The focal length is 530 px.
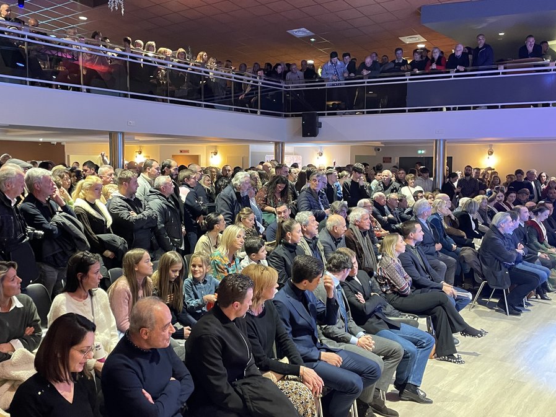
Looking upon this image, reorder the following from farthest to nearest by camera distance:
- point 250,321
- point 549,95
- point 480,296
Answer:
point 549,95, point 480,296, point 250,321

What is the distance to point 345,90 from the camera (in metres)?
12.7

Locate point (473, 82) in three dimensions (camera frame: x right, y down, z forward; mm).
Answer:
(4122, -2681, 11462)

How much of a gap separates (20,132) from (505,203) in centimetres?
931

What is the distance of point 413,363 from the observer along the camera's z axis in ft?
14.4

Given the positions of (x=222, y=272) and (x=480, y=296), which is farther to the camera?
(x=480, y=296)

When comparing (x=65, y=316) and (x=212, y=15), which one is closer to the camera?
(x=65, y=316)

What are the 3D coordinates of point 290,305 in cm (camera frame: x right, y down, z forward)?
(9, 70, 380)

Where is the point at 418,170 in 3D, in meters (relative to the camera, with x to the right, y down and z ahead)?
(3.13, -0.85, 12.05)

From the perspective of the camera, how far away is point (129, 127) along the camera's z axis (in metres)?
9.11

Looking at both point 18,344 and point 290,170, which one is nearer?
point 18,344

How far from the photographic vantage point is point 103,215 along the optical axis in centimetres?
474

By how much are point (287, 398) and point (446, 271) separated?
16.0ft

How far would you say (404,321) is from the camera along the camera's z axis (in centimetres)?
497

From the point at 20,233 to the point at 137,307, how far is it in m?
1.64

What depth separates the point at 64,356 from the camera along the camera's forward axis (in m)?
2.26

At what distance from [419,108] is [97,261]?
33.3ft

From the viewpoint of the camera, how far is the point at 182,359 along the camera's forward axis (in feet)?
11.3

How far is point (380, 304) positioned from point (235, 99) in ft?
25.4

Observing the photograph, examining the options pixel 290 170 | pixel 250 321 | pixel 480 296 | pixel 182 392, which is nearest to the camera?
pixel 182 392

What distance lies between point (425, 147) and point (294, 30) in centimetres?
651

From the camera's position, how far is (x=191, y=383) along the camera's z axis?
2.87m

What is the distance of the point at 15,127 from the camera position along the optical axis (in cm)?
772
